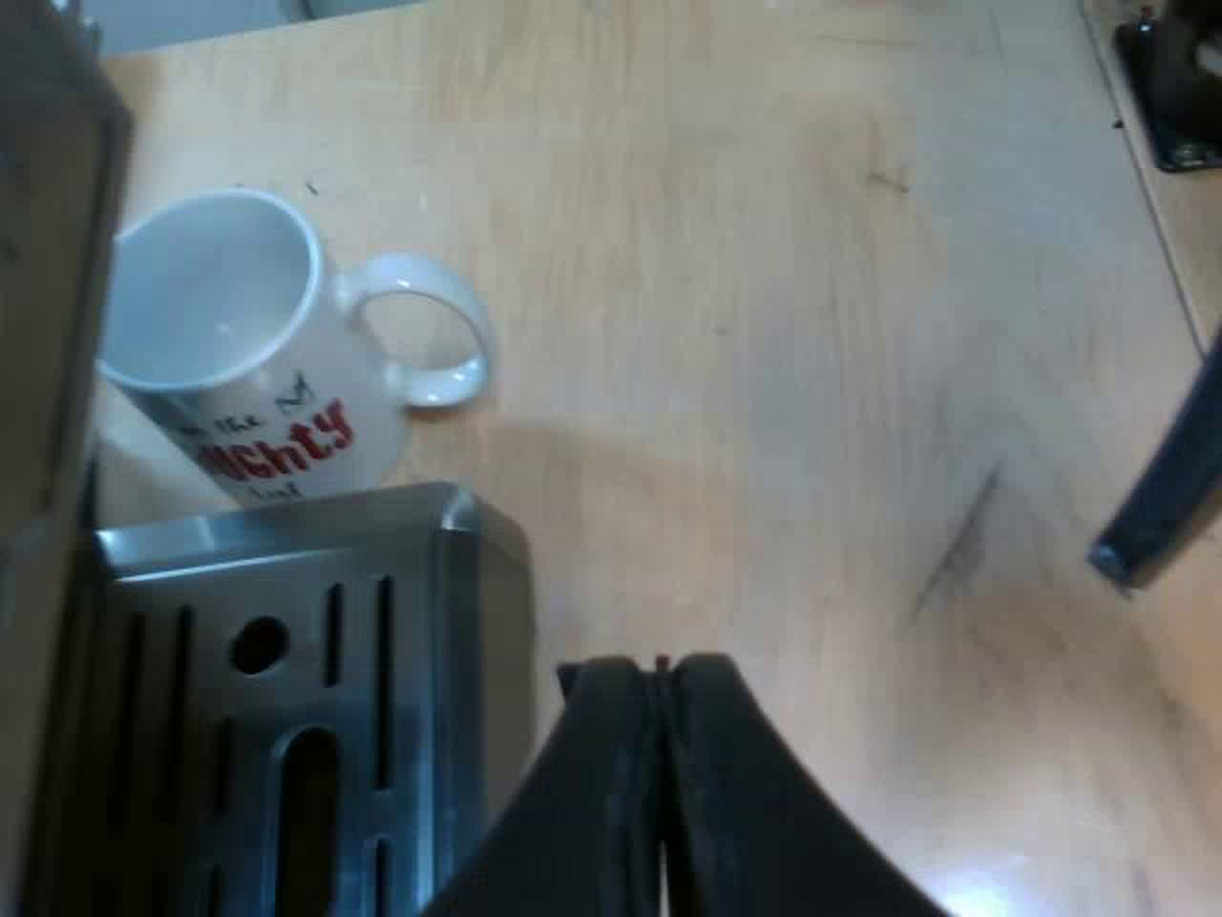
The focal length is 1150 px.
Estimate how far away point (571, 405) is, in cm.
44.2
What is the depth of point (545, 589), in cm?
40.8
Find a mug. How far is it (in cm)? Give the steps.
Pixel: (214, 329)
Opposite edges: (158, 211), (400, 439)
Size in the image = sqrt((400 - 158)^2 + (439 - 211)^2) = 332 px
Real size: about 11.2 cm
Distance from the camera = focal length * real size / size in the image = 1150 * 11.2 / 332 = 38.8 cm
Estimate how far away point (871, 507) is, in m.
0.404
